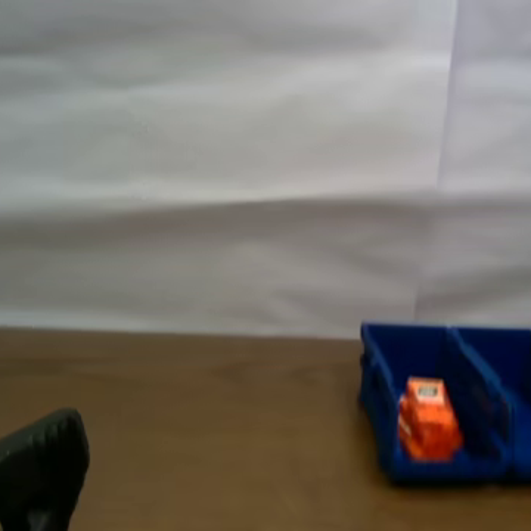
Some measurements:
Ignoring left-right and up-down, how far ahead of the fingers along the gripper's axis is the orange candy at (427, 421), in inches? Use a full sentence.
The approach-axis offset between the TCP and the orange candy at (427, 421) is 9.9 inches.
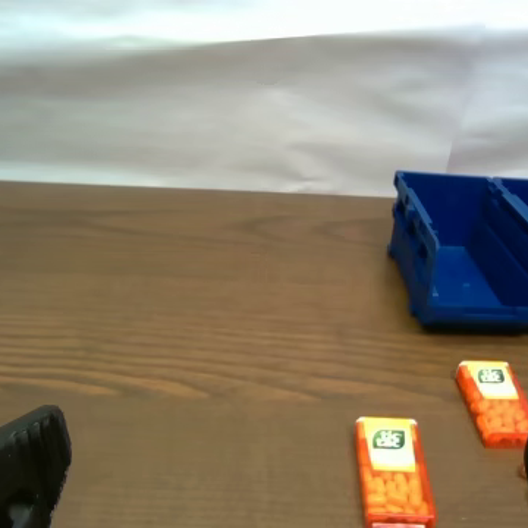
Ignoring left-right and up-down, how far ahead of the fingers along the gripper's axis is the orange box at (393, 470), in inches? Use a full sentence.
The approach-axis offset between the TCP and the orange box at (393, 470) is 4.9 inches.
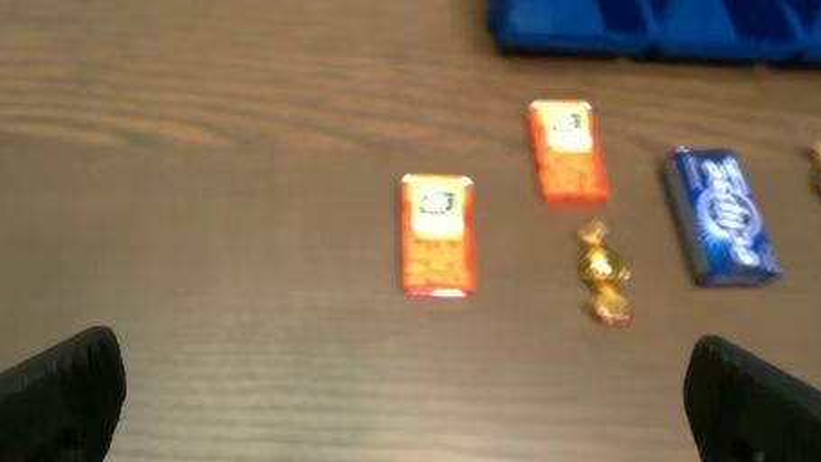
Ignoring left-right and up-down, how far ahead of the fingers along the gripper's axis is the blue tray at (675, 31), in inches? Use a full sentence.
The approach-axis offset between the TCP and the blue tray at (675, 31) is 12.3 inches.
